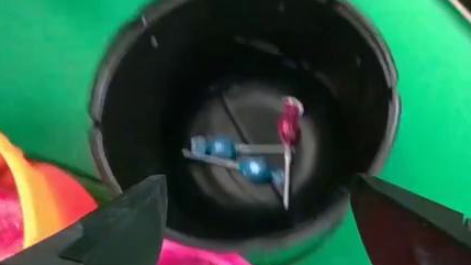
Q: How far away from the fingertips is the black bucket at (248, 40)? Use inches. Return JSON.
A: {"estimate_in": 8.1}
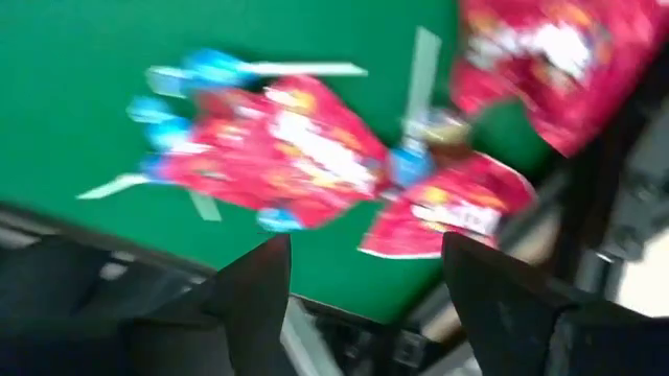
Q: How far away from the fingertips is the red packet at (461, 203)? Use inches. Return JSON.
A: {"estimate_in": 3.0}
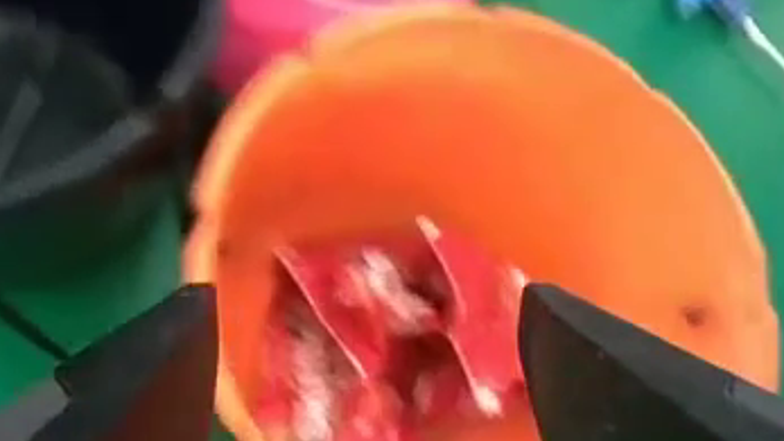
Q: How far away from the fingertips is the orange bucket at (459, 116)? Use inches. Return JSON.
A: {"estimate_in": 7.1}
